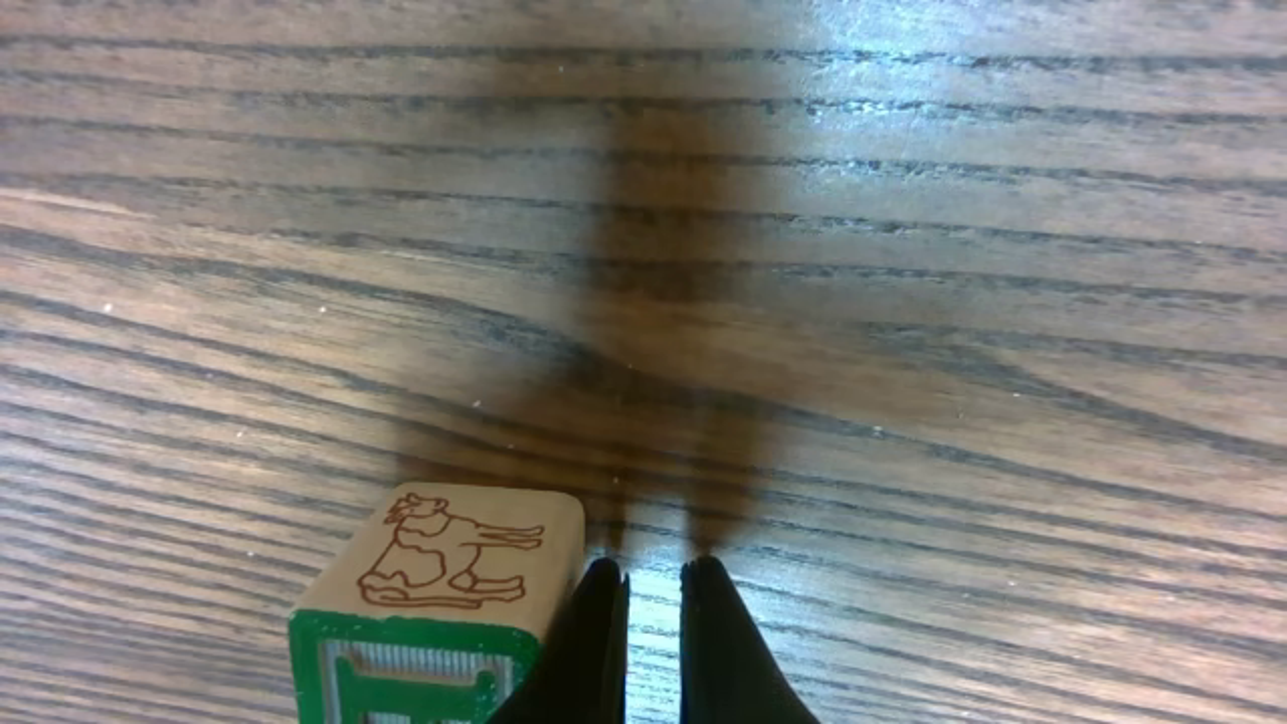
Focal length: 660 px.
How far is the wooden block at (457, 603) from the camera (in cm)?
7.6
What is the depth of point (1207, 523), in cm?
9.4
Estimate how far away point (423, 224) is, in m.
0.089
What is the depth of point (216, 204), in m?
0.090
